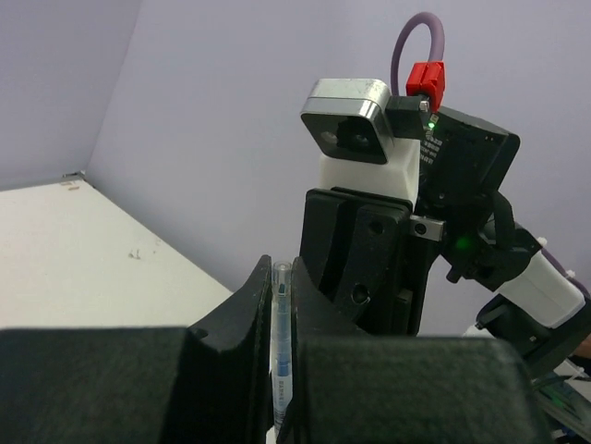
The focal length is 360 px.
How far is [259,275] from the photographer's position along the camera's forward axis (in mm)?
124

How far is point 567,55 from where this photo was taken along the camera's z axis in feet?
1.859

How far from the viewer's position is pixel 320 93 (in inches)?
6.98

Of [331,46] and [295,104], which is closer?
[331,46]

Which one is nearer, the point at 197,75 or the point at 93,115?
the point at 197,75

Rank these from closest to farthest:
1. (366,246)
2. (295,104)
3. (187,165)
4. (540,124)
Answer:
1. (366,246)
2. (540,124)
3. (295,104)
4. (187,165)

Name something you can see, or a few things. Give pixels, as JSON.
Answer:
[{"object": "pen", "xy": [281, 342]}]

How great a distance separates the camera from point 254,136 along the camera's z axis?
749 millimetres

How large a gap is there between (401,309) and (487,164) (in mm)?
110

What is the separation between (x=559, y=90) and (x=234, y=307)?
0.698 m

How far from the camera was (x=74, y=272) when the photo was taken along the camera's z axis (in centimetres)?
60.6

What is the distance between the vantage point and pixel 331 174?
204 mm

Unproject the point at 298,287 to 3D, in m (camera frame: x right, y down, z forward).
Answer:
(-0.001, 0.019, 0.108)

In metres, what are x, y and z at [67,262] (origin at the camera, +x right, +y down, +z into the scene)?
(-0.405, 0.065, 0.618)

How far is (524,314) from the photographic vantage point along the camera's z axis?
44.1cm

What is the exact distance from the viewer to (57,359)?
0.111 ft

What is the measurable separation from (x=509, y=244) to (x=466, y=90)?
1.474ft

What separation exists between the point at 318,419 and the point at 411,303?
182 mm
